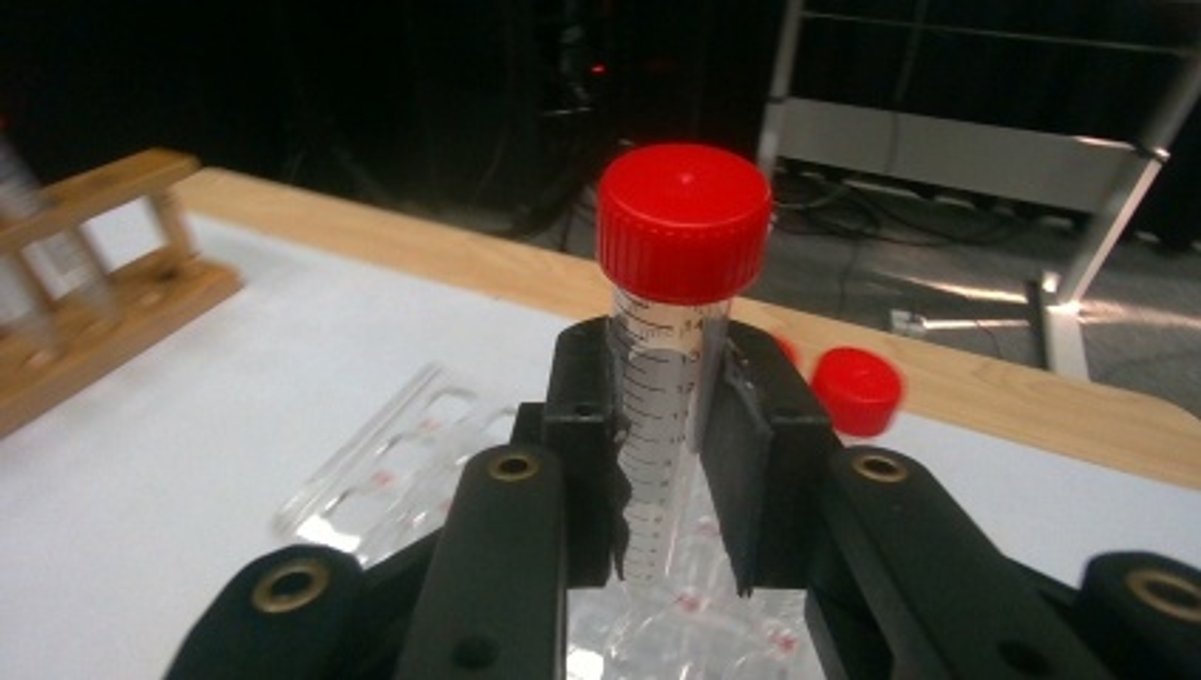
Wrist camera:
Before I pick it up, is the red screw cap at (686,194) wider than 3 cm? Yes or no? no
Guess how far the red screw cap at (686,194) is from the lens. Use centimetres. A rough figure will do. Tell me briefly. Approximately 6 cm.
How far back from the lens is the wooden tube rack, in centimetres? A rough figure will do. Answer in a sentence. It's 37 cm away.
